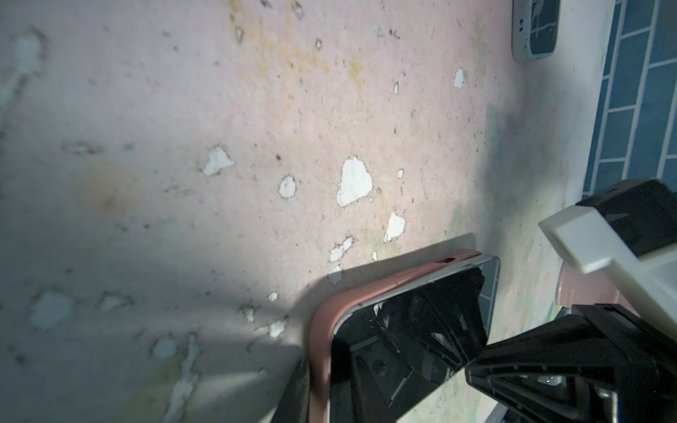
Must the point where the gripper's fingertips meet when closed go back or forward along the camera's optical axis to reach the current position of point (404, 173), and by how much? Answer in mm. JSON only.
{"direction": "forward", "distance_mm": 27}

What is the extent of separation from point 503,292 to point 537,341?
0.106 m

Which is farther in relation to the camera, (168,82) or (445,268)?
(445,268)

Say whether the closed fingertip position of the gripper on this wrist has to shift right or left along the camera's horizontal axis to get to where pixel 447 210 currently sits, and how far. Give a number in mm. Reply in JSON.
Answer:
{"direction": "right", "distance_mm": 77}

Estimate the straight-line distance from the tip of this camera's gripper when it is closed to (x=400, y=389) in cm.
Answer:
4.6

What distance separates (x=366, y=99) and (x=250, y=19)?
0.049 metres

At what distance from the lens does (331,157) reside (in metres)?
0.092

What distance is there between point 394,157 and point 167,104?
9.0 cm

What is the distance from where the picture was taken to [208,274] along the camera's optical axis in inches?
2.77

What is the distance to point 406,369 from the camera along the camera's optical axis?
11.4cm

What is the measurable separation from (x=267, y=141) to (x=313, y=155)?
0.70 inches

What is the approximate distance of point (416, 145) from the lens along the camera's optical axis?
12.3 centimetres

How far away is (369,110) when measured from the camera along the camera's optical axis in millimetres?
100

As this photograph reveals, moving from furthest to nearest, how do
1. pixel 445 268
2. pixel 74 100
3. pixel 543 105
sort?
pixel 543 105 → pixel 445 268 → pixel 74 100

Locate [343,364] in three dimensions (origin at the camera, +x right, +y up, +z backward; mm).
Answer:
(5, -47, -90)

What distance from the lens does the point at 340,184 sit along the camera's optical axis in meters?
0.096

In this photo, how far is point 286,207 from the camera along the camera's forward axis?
8.3 cm

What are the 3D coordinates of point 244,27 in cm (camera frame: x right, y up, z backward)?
(-2.4, 5.4, -6.8)

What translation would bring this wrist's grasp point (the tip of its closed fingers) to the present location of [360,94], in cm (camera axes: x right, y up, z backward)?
(1.3, 10.3, -0.2)

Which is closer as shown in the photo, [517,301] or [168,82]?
[168,82]

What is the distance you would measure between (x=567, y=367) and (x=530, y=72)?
21.9 cm

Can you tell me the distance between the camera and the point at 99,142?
5.3cm

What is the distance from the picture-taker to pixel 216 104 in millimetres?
66

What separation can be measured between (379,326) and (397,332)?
13mm

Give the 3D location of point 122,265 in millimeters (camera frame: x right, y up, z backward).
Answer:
(-51, -8, -58)

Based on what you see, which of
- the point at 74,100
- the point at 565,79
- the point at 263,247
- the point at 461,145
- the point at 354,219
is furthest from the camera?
the point at 565,79
